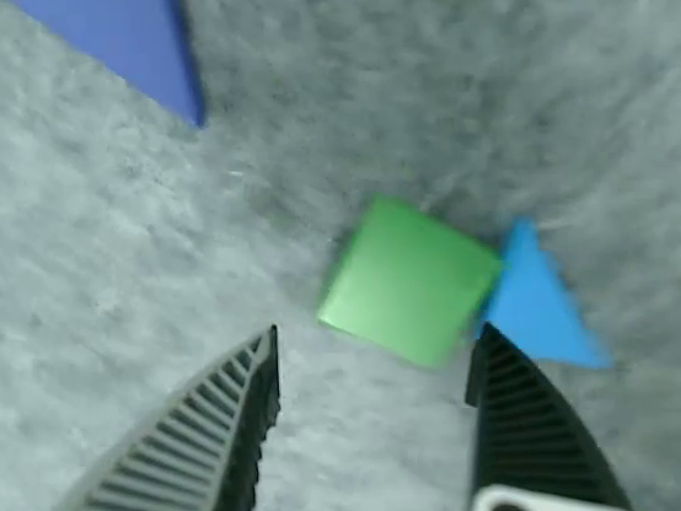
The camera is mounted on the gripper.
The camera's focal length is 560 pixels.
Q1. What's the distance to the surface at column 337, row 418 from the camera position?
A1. 15cm

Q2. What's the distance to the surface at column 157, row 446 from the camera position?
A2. 9cm

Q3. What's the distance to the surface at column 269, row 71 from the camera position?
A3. 13cm

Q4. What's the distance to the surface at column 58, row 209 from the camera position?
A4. 14cm

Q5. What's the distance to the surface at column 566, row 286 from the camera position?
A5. 14cm

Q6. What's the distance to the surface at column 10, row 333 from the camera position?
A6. 15cm

